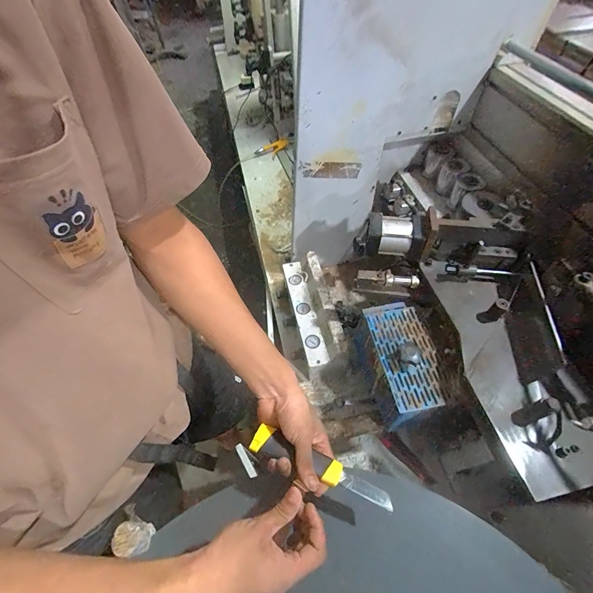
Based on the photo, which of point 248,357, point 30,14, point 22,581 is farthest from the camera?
point 248,357

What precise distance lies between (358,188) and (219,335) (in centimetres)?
67.3

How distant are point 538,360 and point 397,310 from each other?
0.27 metres

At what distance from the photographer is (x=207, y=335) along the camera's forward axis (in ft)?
1.46

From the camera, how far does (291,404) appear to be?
41.9cm

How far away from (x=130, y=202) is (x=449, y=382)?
622mm

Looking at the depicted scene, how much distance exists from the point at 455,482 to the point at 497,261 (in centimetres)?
49.6

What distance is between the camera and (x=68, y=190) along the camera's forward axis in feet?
0.71

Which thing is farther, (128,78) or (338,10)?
(338,10)

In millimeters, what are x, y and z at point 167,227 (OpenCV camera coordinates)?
(-173, -92, 418)

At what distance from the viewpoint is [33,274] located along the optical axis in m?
0.22

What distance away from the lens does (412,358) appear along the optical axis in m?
0.61

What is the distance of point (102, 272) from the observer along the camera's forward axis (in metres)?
0.29

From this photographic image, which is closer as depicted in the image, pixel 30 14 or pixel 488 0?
pixel 30 14

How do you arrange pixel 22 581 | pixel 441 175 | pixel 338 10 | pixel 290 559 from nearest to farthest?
pixel 22 581 → pixel 290 559 → pixel 338 10 → pixel 441 175

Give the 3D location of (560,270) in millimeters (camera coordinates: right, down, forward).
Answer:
(467, -45, 554)

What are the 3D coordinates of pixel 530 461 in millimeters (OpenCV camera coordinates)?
(360, 254, 481)

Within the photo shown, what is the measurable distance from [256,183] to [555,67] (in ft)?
3.73

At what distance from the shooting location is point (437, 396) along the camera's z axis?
60.2 centimetres

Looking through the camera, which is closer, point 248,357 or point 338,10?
point 248,357

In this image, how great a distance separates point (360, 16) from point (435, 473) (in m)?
0.95

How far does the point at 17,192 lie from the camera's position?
19.2 centimetres

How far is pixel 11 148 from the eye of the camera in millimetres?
202
